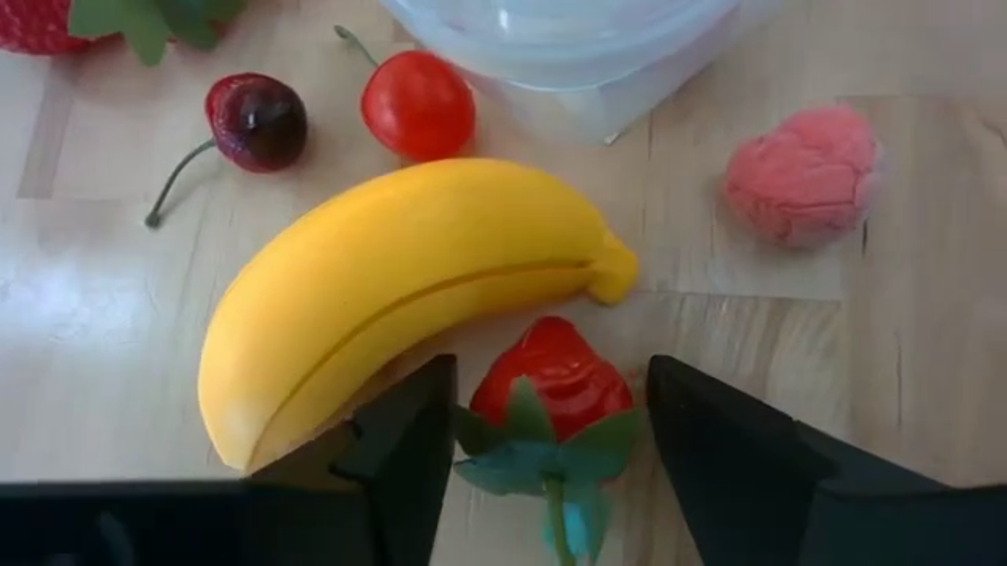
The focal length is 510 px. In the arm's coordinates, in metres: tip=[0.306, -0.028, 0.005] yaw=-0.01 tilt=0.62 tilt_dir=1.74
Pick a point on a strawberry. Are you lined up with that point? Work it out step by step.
Strawberry: pixel (551, 382)
Going straight down, the gripper lands at: (555, 375)
Error right in the image: about 0.000 m
Error up in the image: about -0.002 m
Image right, in the arm's axes = (cos(yaw), sin(yaw)) = (cos(-0.01), sin(-0.01)) = (1.000, -0.010)
Image up, in the arm's axes = (-sin(yaw), cos(yaw)) = (0.010, 1.000)
Move = error right * image right + error up * image up = 0.000 * (1.000, -0.010) + (-0.002) * (0.010, 1.000) = (0.000, -0.002) m
New position = tip + move = (0.306, -0.028) + (0.000, -0.002) = (0.306, -0.030) m
Length of the move = sqrt(0.000^2 + (-0.002)^2) = 0.002 m
Lined up (within 0.02 m)? 0.002 < 0.02, so yes
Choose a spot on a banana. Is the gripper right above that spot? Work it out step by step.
Banana: pixel (395, 291)
Going straight down, the gripper lands at: (555, 375)
Error right in the image: about -0.027 m
Error up in the image: about 0.014 m
Image right, in the arm's axes = (cos(yaw), sin(yaw)) = (cos(-0.01), sin(-0.01)) = (1.000, -0.010)
Image up, in the arm's axes = (-sin(yaw), cos(yaw)) = (0.010, 1.000)
Move = error right * image right + error up * image up = -0.027 * (1.000, -0.010) + 0.014 * (0.010, 1.000) = (-0.027, 0.014) m
New position = tip + move = (0.306, -0.028) + (-0.027, 0.014) = (0.279, -0.014) m
Length of the move = sqrt((-0.027)^2 + 0.014^2) = 0.030 m
Lined up (within 0.02 m)? 0.030 >= 0.02, so no
